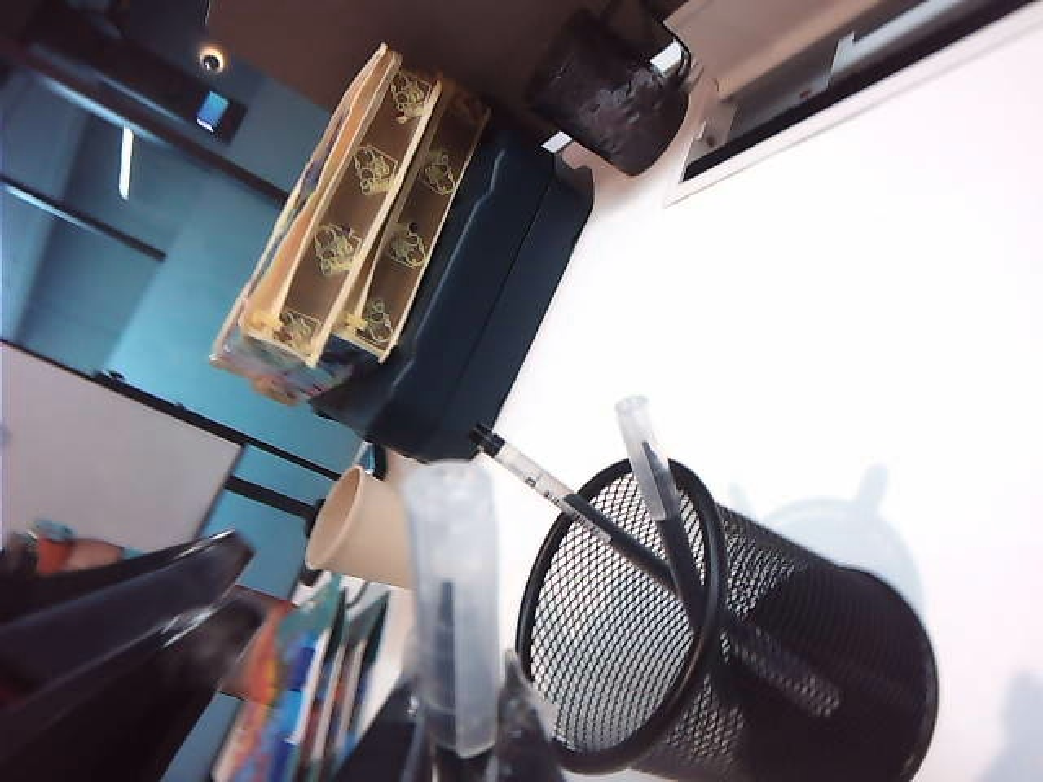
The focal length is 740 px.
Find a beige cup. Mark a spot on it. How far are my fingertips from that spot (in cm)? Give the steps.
Where the fingertips would meet: pixel (461, 677), depth ≈ 9.6 cm
Beige cup: pixel (360, 533), depth ≈ 48.3 cm
Ahead = object depth - fingertip depth = 48.3 - 9.6 = 38.7 cm
Right of the fingertips ≈ -10.2 cm
Down from the fingertips ≈ 5.7 cm
Straight-line distance = √(ahead² + right² + down²) = √(38.7² + (-10.2)² + 5.7²) = 40.4 cm
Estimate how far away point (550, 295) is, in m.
0.602
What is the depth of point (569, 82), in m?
0.523
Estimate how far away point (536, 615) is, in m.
0.249
